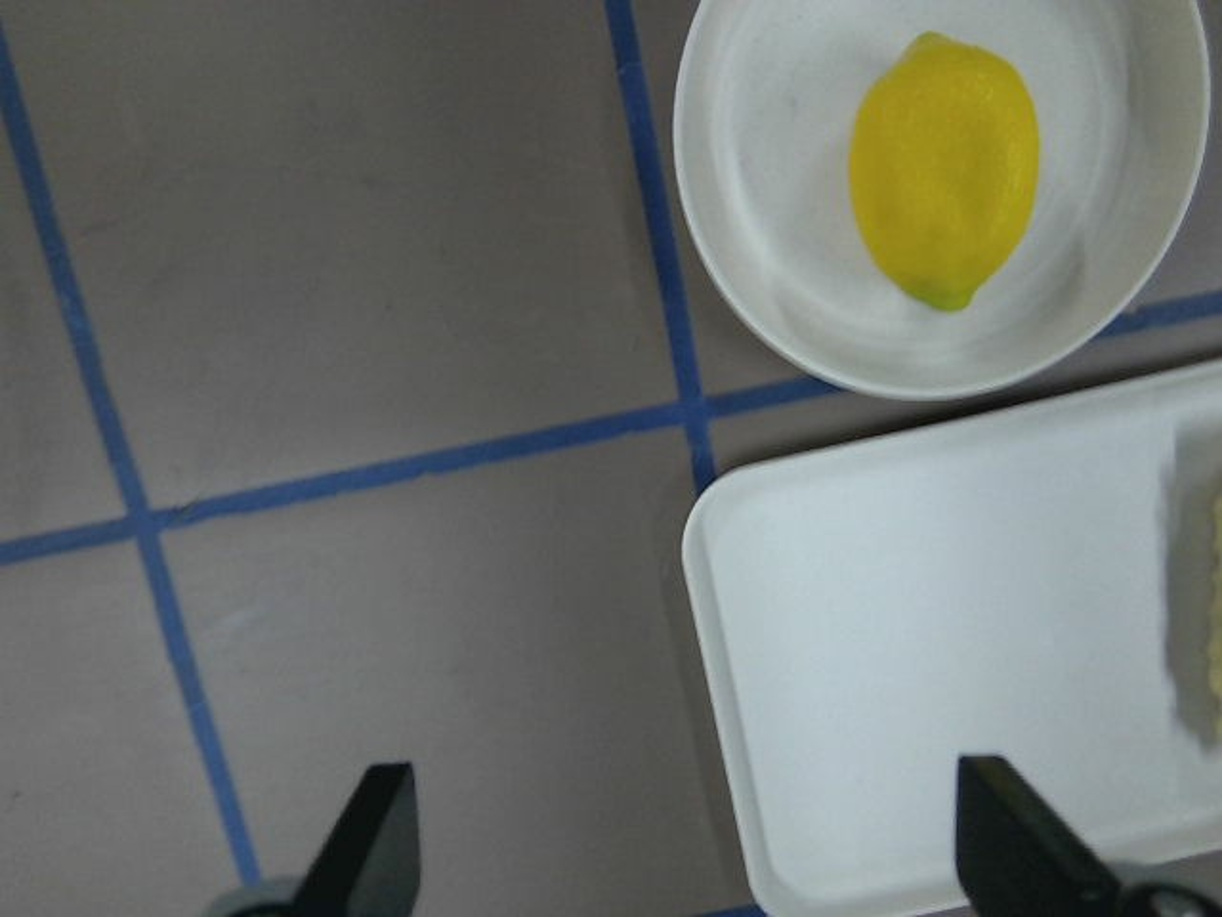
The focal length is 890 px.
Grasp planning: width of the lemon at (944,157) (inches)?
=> 2.6in
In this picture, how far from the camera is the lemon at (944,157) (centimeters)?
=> 29.6cm
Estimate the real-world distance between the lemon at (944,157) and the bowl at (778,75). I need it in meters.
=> 0.080m
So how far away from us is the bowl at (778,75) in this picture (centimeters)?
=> 34.0cm
